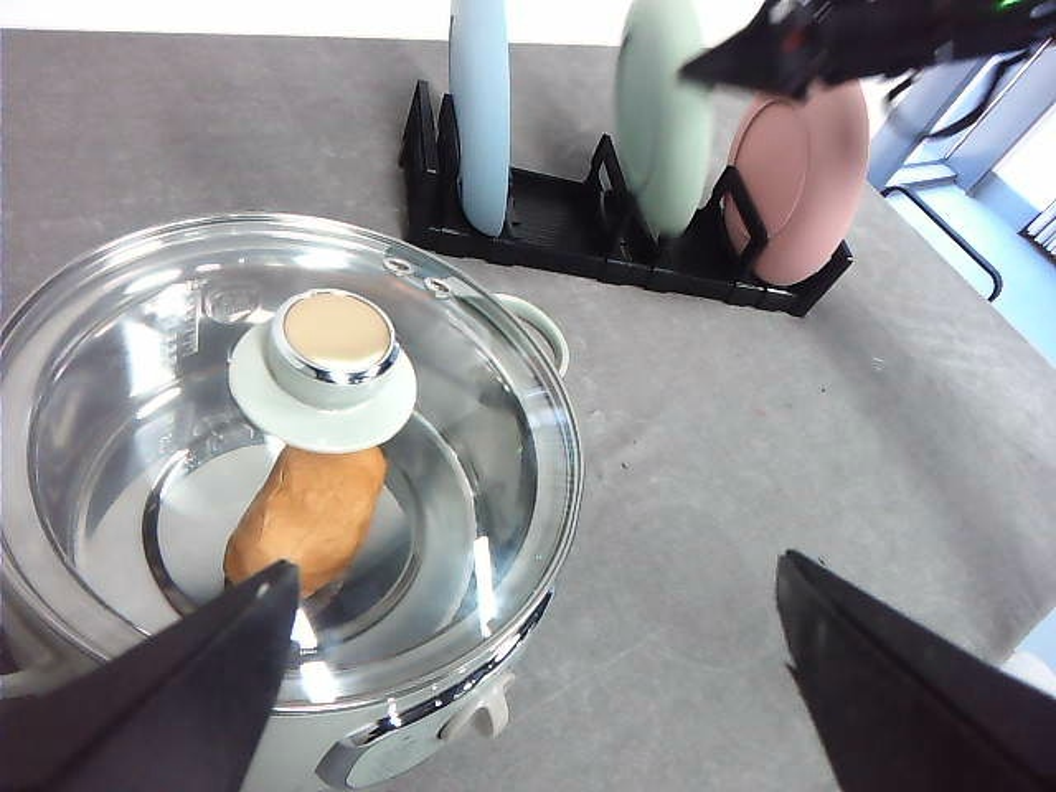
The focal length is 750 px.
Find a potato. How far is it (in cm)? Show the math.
Location: (309, 515)
Opposite edges: (261, 489), (359, 547)
Apparent size = √((359 − 261)² + (547 − 489)²) = 114 px
Actual size ≈ 5.1 cm
Depth = focal length × actual size / apparent size = 750 × 5.1 / 114 = 33.6 cm
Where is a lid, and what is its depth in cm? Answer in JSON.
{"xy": [137, 462], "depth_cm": 37.3}
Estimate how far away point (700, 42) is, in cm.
56.1
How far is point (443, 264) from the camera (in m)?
0.396
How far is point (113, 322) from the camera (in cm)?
33.3
